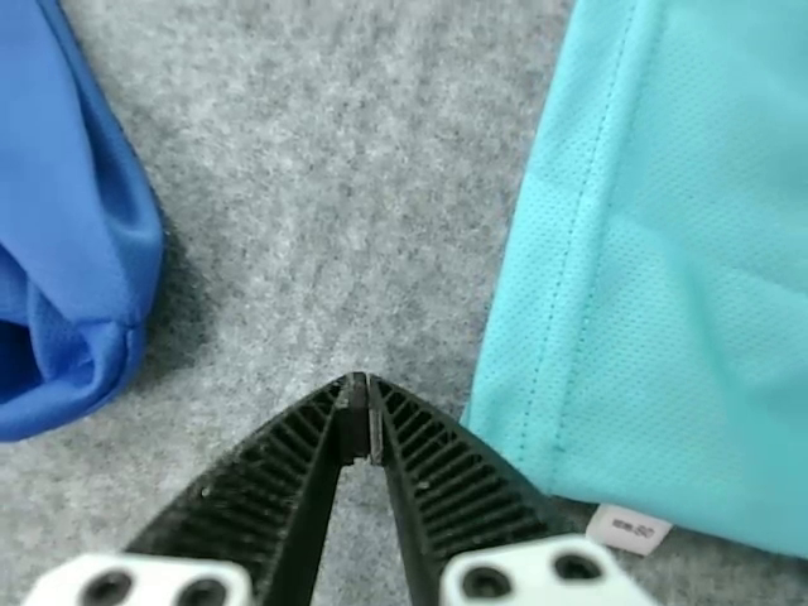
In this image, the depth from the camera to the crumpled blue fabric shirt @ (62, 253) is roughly twelve centimetres.
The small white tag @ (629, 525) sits thirteen centimetres from the camera.
